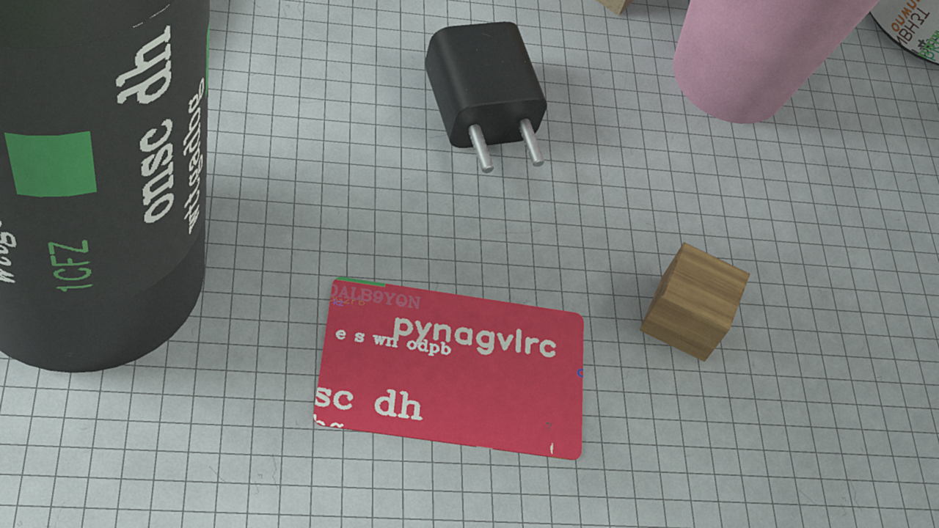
> distance camera the cube at (695, 302)
[A] 0.084 metres
[B] 0.404 metres
[C] 0.185 metres
[D] 0.884 metres
[B] 0.404 metres
> Does the camera see pixel (202, 229) at a greater distance than the charger at (486, 88)?
[A] Yes
[B] No
[B] No
> Could you estimate how far the card at (452, 369) is from the camera?
[A] 0.755 metres
[B] 0.401 metres
[B] 0.401 metres
